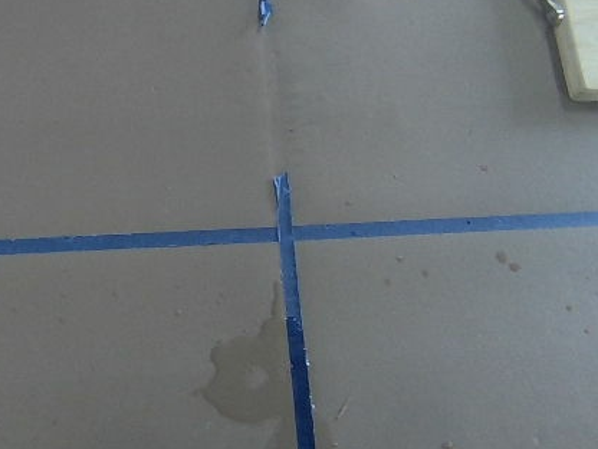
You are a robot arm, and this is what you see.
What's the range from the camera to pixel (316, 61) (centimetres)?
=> 46.3 cm.
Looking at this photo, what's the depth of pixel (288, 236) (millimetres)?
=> 424 mm.
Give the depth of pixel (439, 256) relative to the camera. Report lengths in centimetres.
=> 43.9 cm.
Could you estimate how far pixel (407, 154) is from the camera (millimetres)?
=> 455 mm.
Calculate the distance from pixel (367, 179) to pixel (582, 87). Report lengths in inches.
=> 6.6 in.
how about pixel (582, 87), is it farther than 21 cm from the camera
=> Yes.
